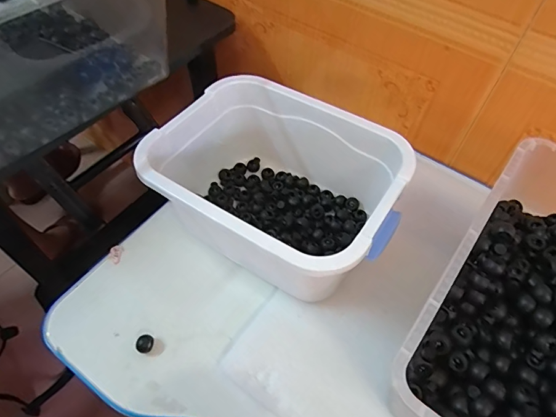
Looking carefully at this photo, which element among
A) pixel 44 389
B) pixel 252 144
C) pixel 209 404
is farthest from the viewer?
pixel 44 389

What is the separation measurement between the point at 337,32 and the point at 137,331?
17.88 inches

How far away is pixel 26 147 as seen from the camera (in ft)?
1.399

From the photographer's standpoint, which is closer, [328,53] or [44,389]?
[328,53]

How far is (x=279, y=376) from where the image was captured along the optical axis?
38.9cm

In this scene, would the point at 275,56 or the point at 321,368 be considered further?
the point at 275,56

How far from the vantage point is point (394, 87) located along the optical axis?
52.4cm

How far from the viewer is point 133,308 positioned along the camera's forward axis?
1.430 feet

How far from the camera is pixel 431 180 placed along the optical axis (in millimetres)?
511

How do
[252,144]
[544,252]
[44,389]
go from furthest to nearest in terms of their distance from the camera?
[44,389], [252,144], [544,252]

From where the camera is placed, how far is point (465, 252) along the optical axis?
30.4 centimetres

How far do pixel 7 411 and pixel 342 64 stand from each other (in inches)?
40.57

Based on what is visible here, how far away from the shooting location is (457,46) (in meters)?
0.440

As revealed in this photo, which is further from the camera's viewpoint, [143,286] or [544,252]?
[143,286]

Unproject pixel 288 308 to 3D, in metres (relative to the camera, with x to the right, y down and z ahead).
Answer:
(0.012, 0.109, 0.423)

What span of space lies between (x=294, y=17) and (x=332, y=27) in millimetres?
61

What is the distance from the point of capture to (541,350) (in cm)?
28.7

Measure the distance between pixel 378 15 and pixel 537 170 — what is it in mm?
262

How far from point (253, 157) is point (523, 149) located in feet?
1.071

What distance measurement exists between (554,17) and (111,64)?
497mm

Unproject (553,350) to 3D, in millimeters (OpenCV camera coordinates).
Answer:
(207, 107, 285)

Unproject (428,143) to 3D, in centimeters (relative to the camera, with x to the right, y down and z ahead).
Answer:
(21.9, -9.4, 55.8)

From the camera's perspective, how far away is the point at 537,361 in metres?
0.294
